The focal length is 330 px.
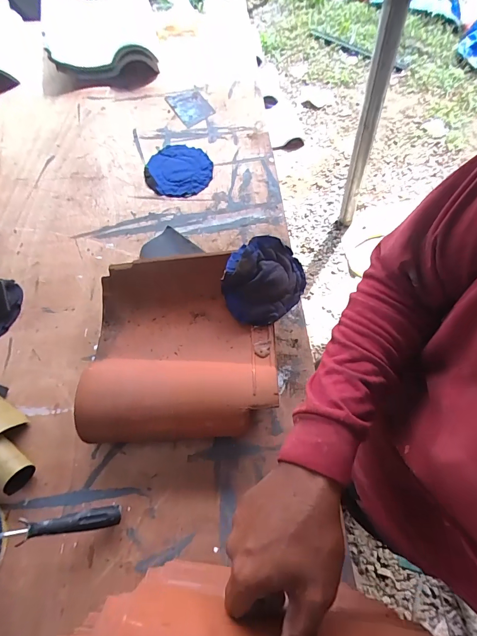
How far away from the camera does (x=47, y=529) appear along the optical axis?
450mm

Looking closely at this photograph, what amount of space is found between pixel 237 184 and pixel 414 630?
793 mm

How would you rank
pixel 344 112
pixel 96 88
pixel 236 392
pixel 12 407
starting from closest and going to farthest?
pixel 236 392
pixel 12 407
pixel 96 88
pixel 344 112

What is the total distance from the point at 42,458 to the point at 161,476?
0.700 feet

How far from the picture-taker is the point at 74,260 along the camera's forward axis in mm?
726

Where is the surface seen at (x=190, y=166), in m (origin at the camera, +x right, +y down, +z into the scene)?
(-0.118, -0.375, 0.804)

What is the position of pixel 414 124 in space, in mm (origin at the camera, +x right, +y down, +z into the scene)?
(1038, -1138, 1912)

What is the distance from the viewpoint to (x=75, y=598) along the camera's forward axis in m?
0.475

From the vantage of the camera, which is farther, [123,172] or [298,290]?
[123,172]

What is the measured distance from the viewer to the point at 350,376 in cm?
28.6

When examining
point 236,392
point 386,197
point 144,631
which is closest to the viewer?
point 144,631

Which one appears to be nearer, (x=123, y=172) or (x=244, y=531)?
(x=244, y=531)

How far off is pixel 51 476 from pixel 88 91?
1032mm

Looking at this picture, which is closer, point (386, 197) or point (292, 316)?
point (292, 316)

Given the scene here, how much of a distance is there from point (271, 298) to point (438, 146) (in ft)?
6.116

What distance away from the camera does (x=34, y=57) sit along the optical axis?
0.977 metres

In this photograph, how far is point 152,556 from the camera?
0.490 m

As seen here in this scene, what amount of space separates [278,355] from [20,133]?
95.7 centimetres

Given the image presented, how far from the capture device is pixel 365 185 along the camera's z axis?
67.03 inches

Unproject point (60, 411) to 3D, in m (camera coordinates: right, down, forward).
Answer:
(-0.322, 0.170, 0.589)

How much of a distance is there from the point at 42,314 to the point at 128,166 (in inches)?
16.73

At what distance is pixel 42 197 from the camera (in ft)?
2.607

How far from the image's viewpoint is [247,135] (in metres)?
0.849
